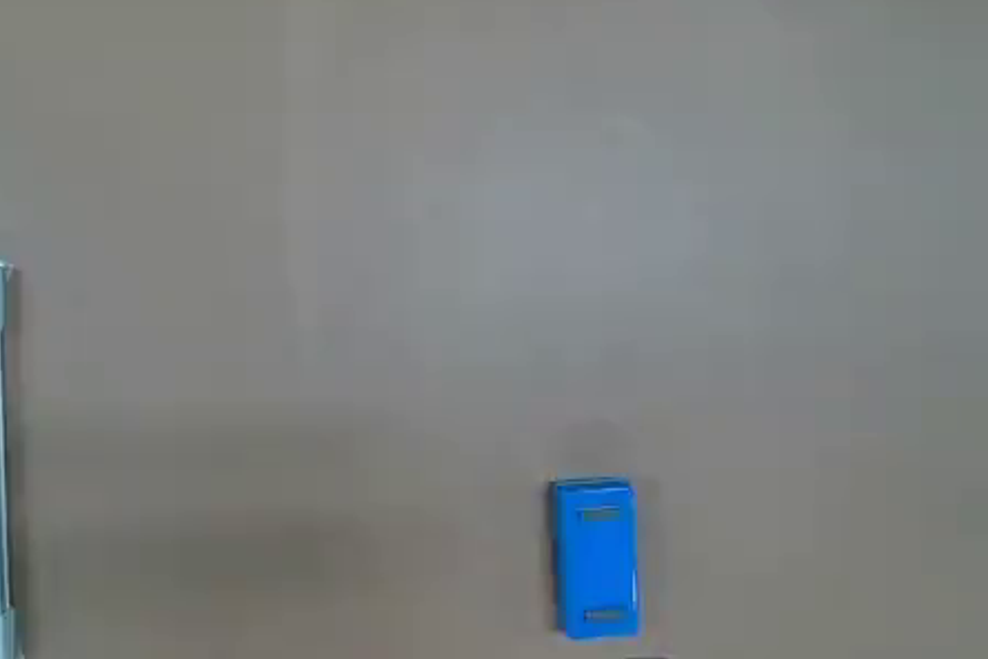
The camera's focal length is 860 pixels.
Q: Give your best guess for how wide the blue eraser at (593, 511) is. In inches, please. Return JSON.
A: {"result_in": 2.2}
